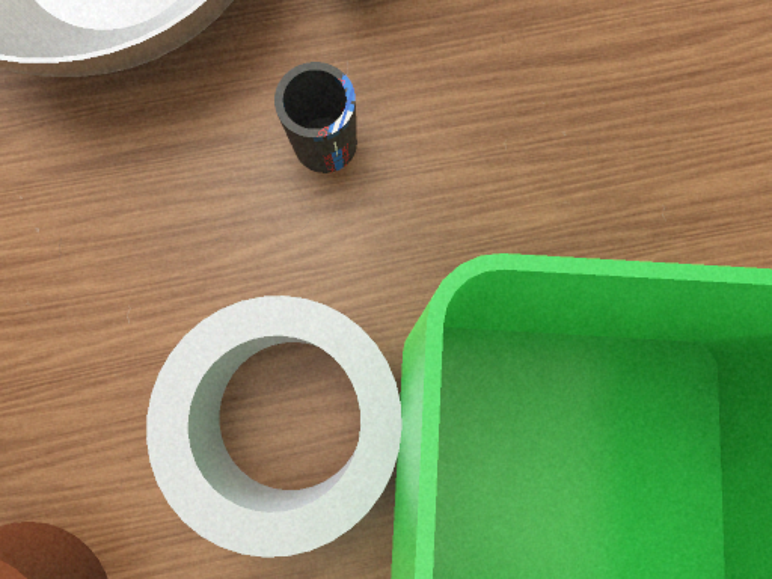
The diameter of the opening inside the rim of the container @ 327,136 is 30 mm.
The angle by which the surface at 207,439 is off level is 90 deg.
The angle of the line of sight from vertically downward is 9 deg.
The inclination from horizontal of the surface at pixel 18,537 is 90 deg.
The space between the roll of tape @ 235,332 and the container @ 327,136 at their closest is 76 mm.
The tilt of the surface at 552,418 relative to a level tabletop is 0 deg.
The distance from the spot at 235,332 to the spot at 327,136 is 101 mm.
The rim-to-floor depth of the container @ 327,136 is 48 mm.
